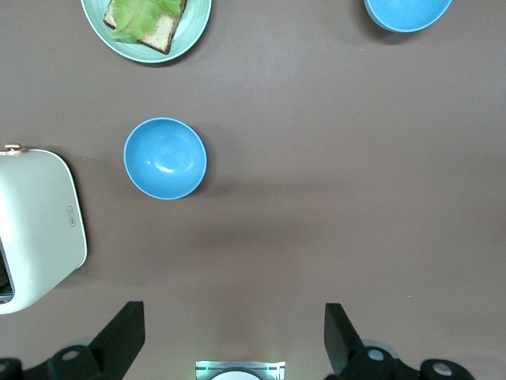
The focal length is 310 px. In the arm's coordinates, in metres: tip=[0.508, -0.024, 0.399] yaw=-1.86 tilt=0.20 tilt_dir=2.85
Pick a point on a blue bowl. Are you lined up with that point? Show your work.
Blue bowl: at (164, 153)
Going straight down, the gripper lands at: (249, 164)
Error right in the picture ≈ -0.148 m
Error up in the picture ≈ 0.025 m
Picture right, in the arm's axes = (cos(yaw), sin(yaw)) = (cos(-1.86), sin(-1.86)) = (-0.285, -0.958)
Picture up, in the arm's axes = (-sin(yaw), cos(yaw)) = (0.958, -0.285)
Move = error right × picture right + error up × picture up = -0.148 × (-0.285, -0.958) + 0.025 × (0.958, -0.285) = (0.066, 0.135) m
Goal = tip + move = (0.508, -0.024) + (0.066, 0.135) = (0.574, 0.111) m
Length of the move = √(0.066² + 0.135²) = 0.150 m
Lined up (within 0.02 m)? 0.150 ≥ 0.02, so no
